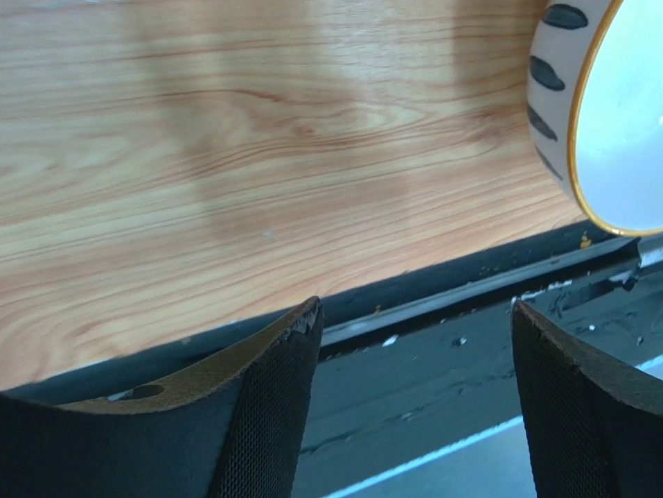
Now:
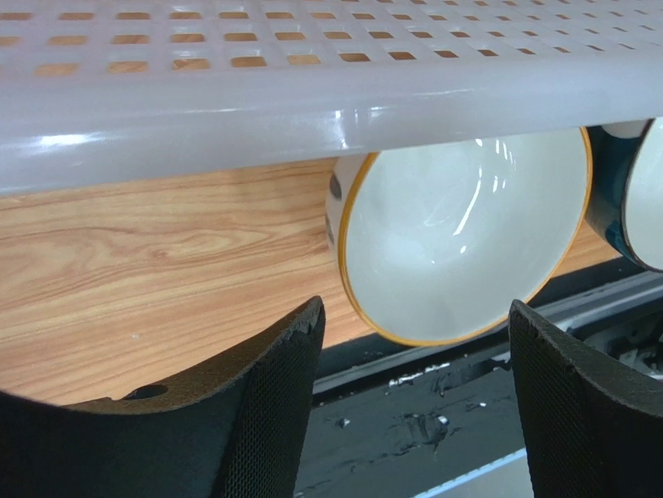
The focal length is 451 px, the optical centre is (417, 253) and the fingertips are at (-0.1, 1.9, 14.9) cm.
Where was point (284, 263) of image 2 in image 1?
[435, 153]
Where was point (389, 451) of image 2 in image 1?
[497, 374]
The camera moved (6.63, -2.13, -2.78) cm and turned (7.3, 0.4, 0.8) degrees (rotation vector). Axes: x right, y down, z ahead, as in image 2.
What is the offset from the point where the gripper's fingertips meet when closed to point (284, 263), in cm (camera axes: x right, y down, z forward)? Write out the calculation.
Same point in image 1: (435, 153)
Lens distortion: small
With the camera's turn undone = (435, 153) rotated by (-7.3, -0.4, -0.8) degrees = (431, 212)
Parallax in x = 431 − 284 = 147 px
Pixels from centre = 431 − 417 = 14 px
Depth = (focal length × move right − pixels from centre × move ahead) / parallax = (451 × 6.63 − 14 × (-2.78)) / 147 = (2990.13 − (-38.92)) / 147 = 3029.05 / 147 = 20.6 cm
Right of the camera = (x − centre x) × depth / focal length = (284 − 417) × 20.6 / 451 = -6.1 cm
Down from the camera = (y − centre y) × depth / focal length = (263 − 253) × 20.6 / 451 = 0.5 cm
Offset = (right, down, depth) − fingertips = (-6.1, 0.5, 20.6) − (-0.1, 1.9, 14.9) = (-6.0, -1.4, 5.7) cm
Would the fingertips close on that exact spot? no
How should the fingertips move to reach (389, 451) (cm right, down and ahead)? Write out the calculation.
Same point in image 1: (497, 374)
Lens distortion: small
With the camera's turn undone = (497, 374) rotated by (-7.3, -0.4, -0.8) degrees = (499, 437)
Parallax in x = 499 − 389 = 110 px
Pixels from centre = 499 − 417 = 82 px
Depth = (focal length × move right − pixels from centre × move ahead) / parallax = (451 × 6.63 − 82 × (-2.78)) / 110 = (2990.13 − (-227.96)) / 110 = 3218.09 / 110 = 29.3 cm
Right of the camera ≈ -1.9 cm
Down from the camera ≈ 13.0 cm
Offset = (right, down, depth) − fingertips = (-1.9, 13.0, 29.3) − (-0.1, 1.9, 14.9) = (-1.8, 11.1, 14.4) cm
Would the fingertips close on that exact spot? no
